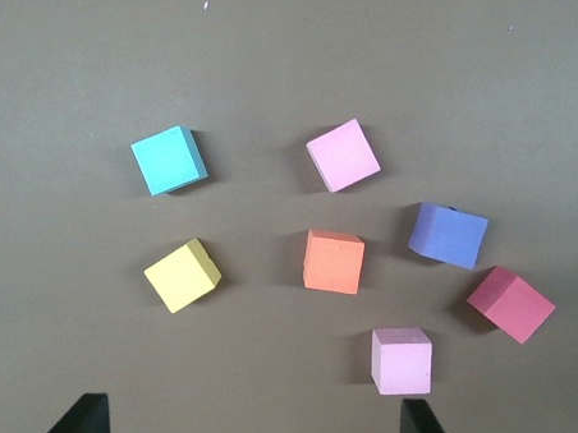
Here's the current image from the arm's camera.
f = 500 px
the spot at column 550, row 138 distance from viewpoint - 61.1 centimetres
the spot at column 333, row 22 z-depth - 59.5 centimetres
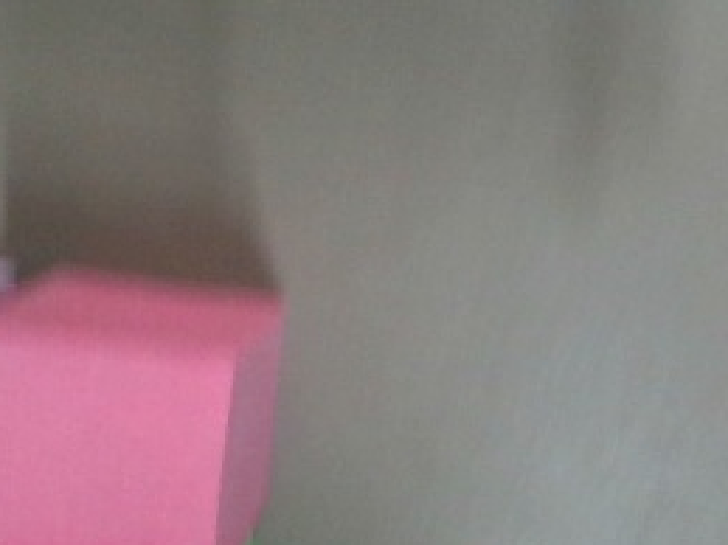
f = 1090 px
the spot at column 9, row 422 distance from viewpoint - 25.3 centimetres
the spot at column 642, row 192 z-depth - 28.2 centimetres
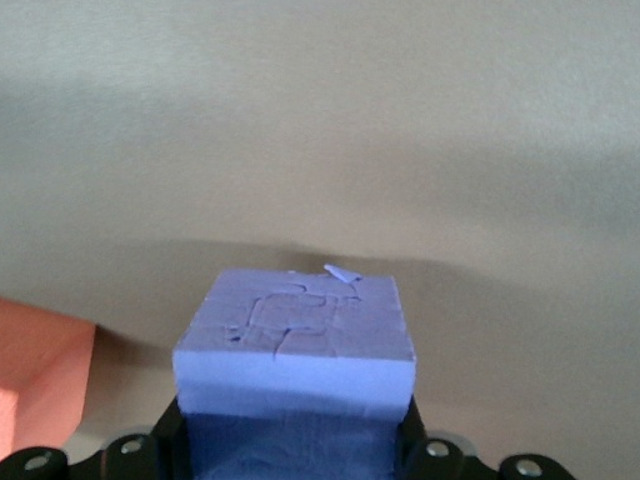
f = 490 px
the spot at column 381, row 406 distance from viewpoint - 12.2 centimetres
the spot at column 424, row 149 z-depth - 21.0 centimetres
